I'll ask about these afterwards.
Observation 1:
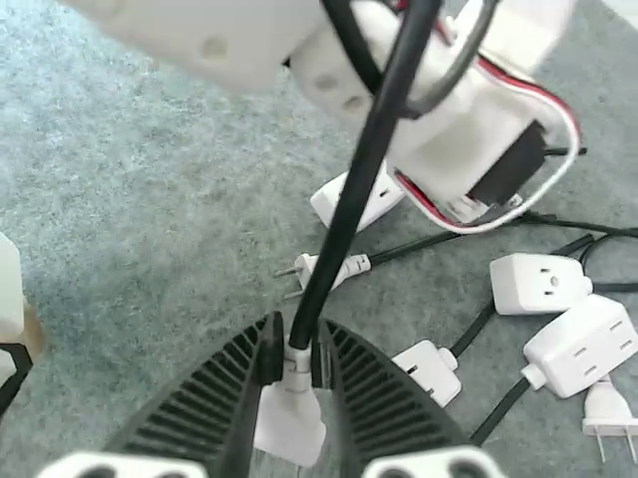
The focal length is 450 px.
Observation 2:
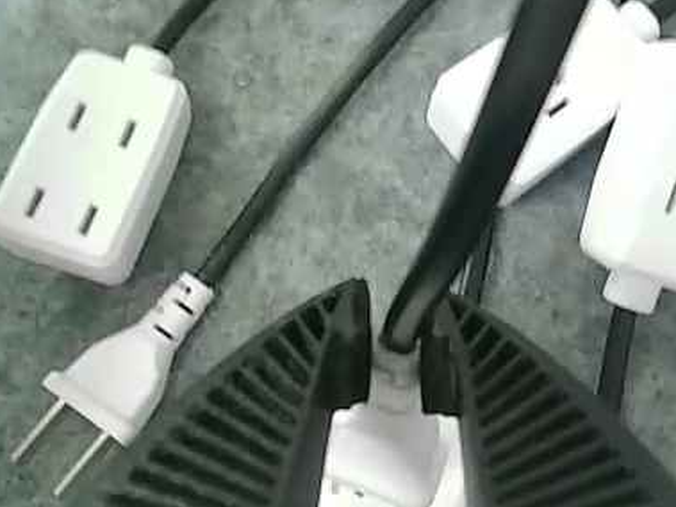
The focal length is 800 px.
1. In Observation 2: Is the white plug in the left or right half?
left
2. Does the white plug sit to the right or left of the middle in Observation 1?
right
